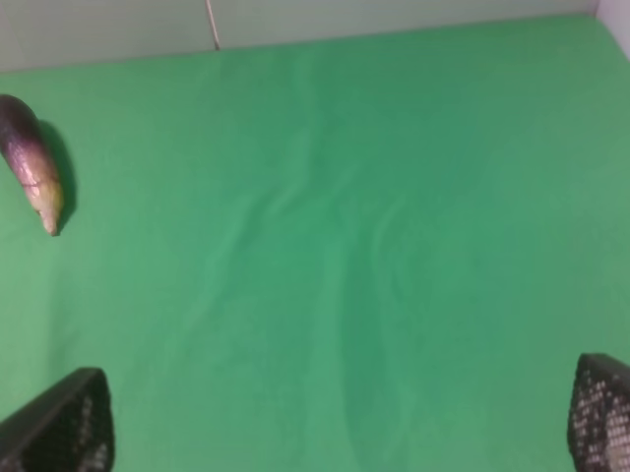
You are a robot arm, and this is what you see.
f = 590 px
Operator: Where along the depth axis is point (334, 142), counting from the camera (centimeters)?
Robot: 53.1 cm
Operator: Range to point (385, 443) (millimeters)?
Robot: 347 mm
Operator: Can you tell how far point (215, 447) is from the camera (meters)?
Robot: 0.353 m
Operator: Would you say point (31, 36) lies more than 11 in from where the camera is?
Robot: yep
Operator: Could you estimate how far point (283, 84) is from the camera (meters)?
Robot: 0.594 m
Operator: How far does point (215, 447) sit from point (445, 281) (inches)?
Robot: 7.5 in
